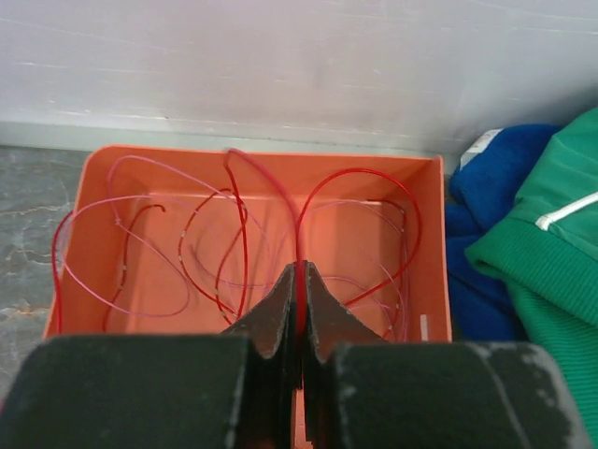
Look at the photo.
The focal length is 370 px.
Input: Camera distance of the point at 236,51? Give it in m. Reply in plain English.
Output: The point at 236,51 appears at a camera distance of 0.211 meters.
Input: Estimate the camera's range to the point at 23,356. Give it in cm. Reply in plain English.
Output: The depth of the point at 23,356 is 22.4 centimeters.
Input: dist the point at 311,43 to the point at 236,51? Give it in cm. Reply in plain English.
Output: distance from the point at 311,43 to the point at 236,51 is roughly 4.4 centimeters
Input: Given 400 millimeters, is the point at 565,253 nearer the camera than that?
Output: Yes
